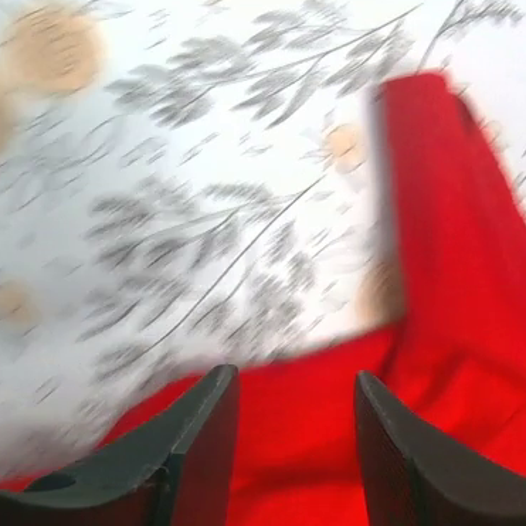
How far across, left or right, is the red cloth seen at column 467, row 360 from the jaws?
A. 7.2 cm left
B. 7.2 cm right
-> B
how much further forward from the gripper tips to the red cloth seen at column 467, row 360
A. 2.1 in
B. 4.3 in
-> A
